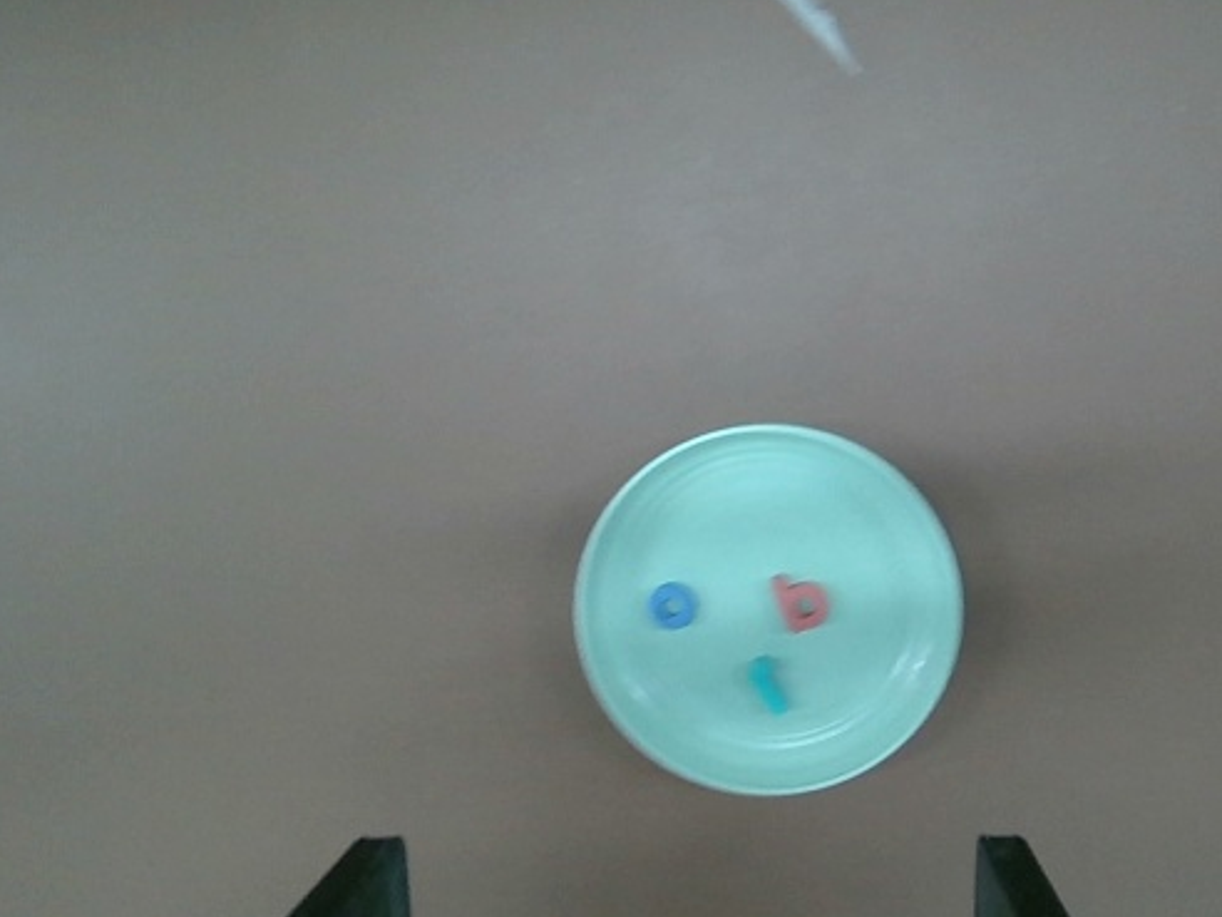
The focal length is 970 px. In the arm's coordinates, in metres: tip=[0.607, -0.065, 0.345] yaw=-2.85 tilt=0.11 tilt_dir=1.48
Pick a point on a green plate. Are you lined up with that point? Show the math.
Green plate: pixel (766, 580)
Going straight down, the gripper lands at: (763, 484)
Error right in the image ≈ 0.000 m
Error up in the image ≈ -0.051 m
Image right, in the arm's axes = (cos(yaw), sin(yaw)) = (cos(-2.85), sin(-2.85)) = (-0.958, -0.287)
Image up, in the arm's axes = (-sin(yaw), cos(yaw)) = (0.287, -0.958)
Move = error right · image right + error up · image up = 0.000 · (-0.958, -0.287) + (-0.051) · (0.287, -0.958) = (-0.015, 0.049) m
Target = tip + move = (0.607, -0.065) + (-0.015, 0.049) = (0.592, -0.016) m
Length of the move = √((-0.015)² + 0.049²) = 0.051 m
Lined up (within 0.02 m)? 0.051 ≥ 0.02, so no
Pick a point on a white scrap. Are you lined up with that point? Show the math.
White scrap: pixel (815, 21)
Going straight down, the gripper lands at: (763, 484)
Error right in the image ≈ 0.028 m
Error up in the image ≈ 0.230 m
Image right, in the arm's axes = (cos(yaw), sin(yaw)) = (cos(-2.85), sin(-2.85)) = (-0.958, -0.287)
Image up, in the arm's axes = (-sin(yaw), cos(yaw)) = (0.287, -0.958)
Move = error right · image right + error up · image up = 0.028 · (-0.958, -0.287) + 0.230 · (0.287, -0.958) = (0.039, -0.228) m
Target = tip + move = (0.607, -0.065) + (0.039, -0.228) = (0.646, -0.293) m
Length of the move = √(0.039² + (-0.228)²) = 0.231 m
Lined up (within 0.02 m)? 0.231 ≥ 0.02, so no
